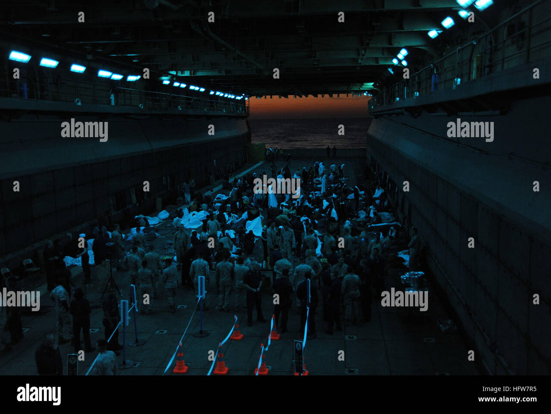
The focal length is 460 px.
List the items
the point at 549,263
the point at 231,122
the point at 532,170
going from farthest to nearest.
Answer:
the point at 231,122
the point at 532,170
the point at 549,263

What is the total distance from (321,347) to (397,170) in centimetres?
1630

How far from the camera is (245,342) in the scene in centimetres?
1086

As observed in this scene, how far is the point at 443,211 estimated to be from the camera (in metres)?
13.1

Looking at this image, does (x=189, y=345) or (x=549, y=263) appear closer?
(x=549, y=263)

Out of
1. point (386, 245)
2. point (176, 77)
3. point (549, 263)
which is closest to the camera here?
point (549, 263)

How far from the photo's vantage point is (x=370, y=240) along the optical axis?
1922 centimetres

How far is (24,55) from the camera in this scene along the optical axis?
17.5 m

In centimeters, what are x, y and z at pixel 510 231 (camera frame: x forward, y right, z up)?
(760, 389, -40)

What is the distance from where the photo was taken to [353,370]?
30.8 feet

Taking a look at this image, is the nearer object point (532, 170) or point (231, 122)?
point (532, 170)

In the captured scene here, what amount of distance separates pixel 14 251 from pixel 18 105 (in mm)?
4893

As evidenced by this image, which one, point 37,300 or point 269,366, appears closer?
point 269,366

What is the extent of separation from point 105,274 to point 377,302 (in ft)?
27.7

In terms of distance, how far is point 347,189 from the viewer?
27.3m

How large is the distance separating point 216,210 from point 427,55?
13.5 m

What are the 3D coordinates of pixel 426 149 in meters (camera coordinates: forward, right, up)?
(17.97, 5.92, 2.26)

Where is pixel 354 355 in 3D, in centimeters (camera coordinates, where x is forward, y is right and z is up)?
(1013, 175, -326)

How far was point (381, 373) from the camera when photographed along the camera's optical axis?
365 inches

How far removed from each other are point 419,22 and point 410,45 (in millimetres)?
3200

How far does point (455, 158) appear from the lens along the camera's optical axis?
13064 millimetres

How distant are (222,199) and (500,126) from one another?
2111 centimetres

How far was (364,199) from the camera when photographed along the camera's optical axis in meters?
27.6
